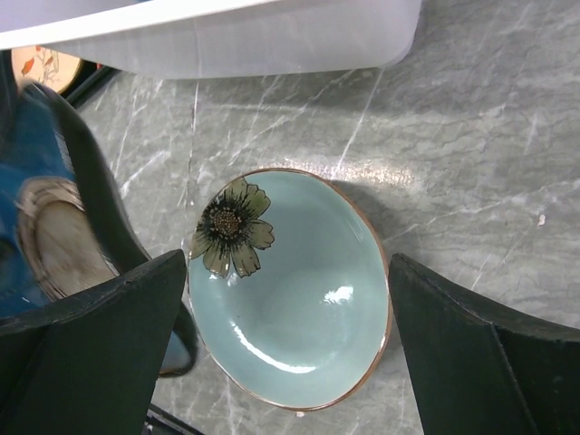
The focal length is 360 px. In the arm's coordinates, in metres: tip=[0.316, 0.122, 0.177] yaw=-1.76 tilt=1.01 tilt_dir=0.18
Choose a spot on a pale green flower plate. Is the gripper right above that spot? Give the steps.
Pale green flower plate: at (288, 287)
Going straight down, the gripper lands at: (373, 246)
Gap right in the image ~ -0.083 m
Gap up in the image ~ -0.038 m
Image right, in the arm's axes = (cos(yaw), sin(yaw)) = (cos(-1.76), sin(-1.76)) = (-0.188, -0.982)
Image up, in the arm's axes = (-sin(yaw), cos(yaw)) = (0.982, -0.188)
Move = gap right * image right + gap up * image up = -0.083 * (-0.188, -0.982) + (-0.038) * (0.982, -0.188) = (-0.022, 0.089) m
New position = tip + move = (0.316, 0.122) + (-0.022, 0.089) = (0.294, 0.211) m
Distance to move = sqrt((-0.022)**2 + 0.089**2) = 0.092 m
Lined up (within 0.02 m)? 0.092 >= 0.02, so no
